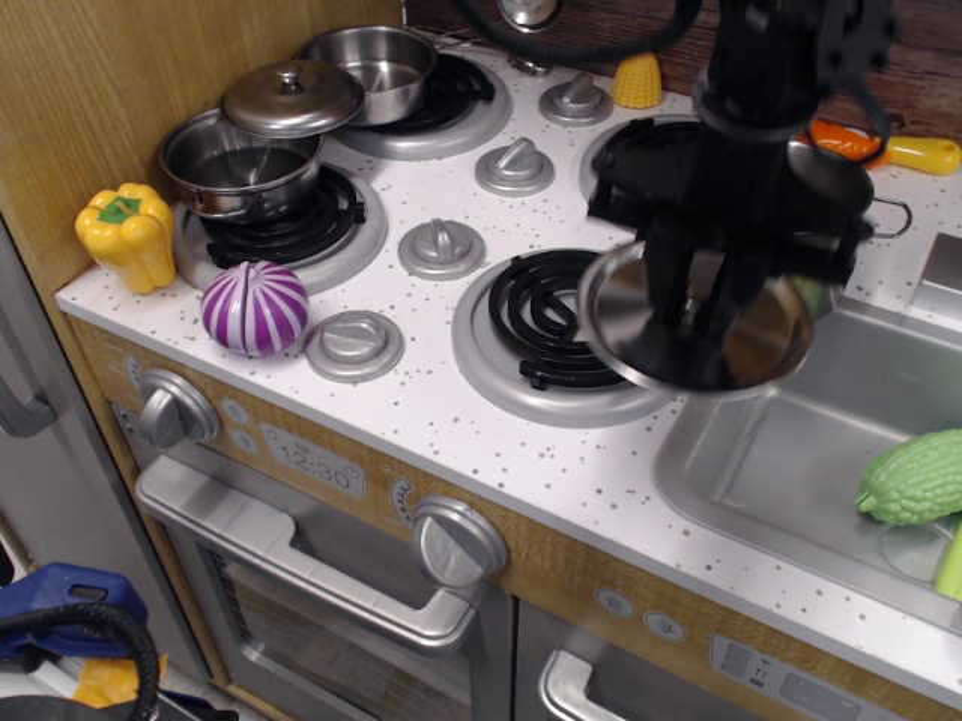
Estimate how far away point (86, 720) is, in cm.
25.5
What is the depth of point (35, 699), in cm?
26.0
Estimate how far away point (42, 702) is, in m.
0.259
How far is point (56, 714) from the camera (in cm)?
25.7
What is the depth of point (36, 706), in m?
0.258
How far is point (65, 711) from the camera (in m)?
0.257
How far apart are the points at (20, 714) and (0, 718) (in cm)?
0.5
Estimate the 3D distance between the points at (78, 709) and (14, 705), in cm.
1.9
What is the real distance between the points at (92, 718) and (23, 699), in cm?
2.2
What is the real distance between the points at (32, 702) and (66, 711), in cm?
1.1
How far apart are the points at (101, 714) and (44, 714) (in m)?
0.016
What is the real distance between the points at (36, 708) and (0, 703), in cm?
1.1
